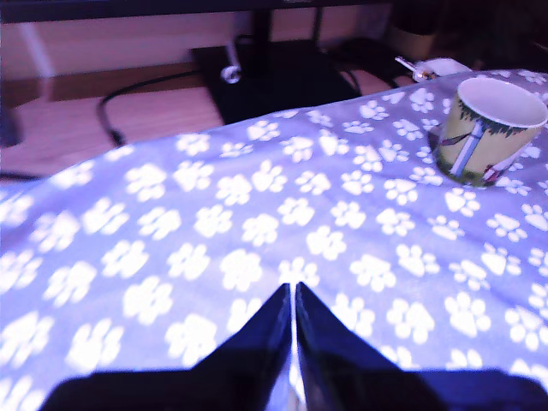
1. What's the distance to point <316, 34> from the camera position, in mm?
~588 mm
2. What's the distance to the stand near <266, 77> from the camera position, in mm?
~495 mm
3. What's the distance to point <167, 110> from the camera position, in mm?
~440 mm
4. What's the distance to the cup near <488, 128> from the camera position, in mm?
~344 mm
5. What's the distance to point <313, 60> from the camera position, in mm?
~539 mm
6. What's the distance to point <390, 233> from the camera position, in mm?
~337 mm
